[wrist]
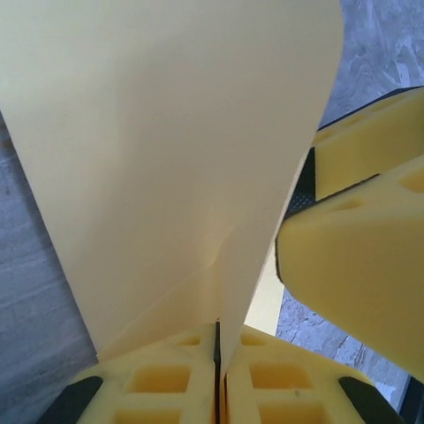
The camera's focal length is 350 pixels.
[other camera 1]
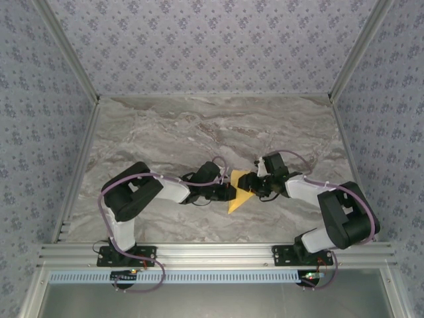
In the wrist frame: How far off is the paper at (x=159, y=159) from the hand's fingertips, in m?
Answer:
0.052
